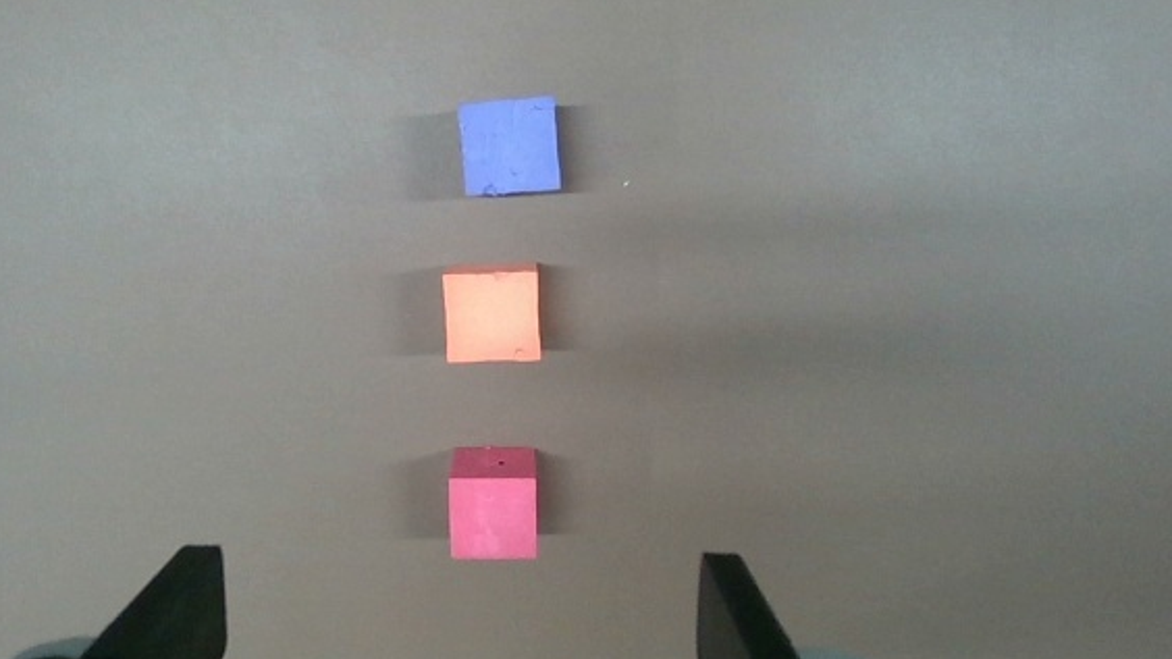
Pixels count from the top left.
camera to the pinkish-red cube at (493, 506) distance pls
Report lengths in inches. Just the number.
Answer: 21.9
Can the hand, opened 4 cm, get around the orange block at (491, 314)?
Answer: no
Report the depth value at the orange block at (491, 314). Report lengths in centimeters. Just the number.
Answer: 53.1
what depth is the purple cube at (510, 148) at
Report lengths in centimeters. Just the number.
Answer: 51.8
